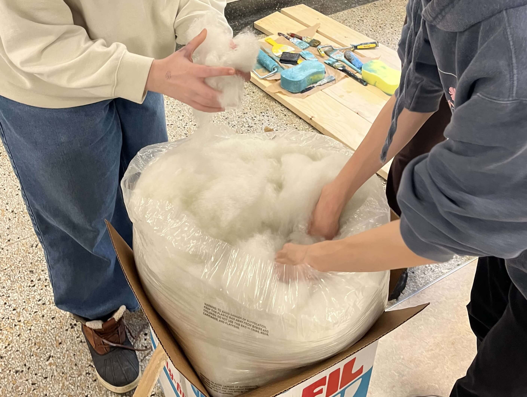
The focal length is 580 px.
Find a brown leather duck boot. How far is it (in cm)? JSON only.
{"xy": [112, 352], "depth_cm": 129.8}
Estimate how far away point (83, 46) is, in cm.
96.0
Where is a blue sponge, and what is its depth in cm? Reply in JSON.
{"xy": [302, 76], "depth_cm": 194.9}
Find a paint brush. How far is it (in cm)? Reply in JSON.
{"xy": [344, 70], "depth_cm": 204.3}
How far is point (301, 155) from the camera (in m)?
1.06
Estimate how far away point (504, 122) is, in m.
0.76
